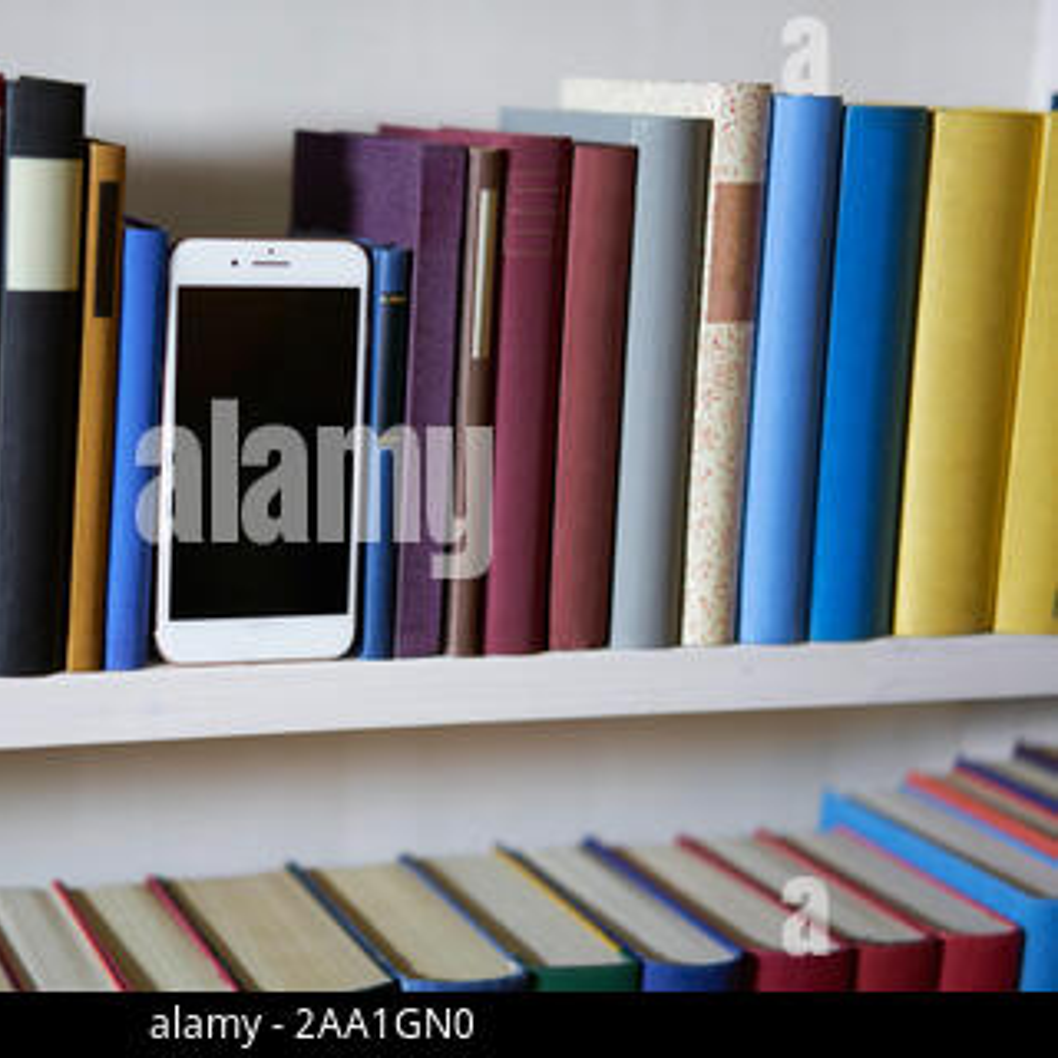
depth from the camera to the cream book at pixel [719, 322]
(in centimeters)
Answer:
Roughly 114.3 centimeters from the viewpoint.
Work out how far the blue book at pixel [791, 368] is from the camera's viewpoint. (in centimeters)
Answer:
I'd say 115.3 centimeters.
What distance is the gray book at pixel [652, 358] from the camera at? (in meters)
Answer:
The depth is 1.137 meters.
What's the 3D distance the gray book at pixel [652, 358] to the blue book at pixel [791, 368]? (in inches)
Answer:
It comes to 2.3 inches.
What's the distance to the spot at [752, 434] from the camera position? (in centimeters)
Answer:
Roughly 116.1 centimeters from the viewpoint.
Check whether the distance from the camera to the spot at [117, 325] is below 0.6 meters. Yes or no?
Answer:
No
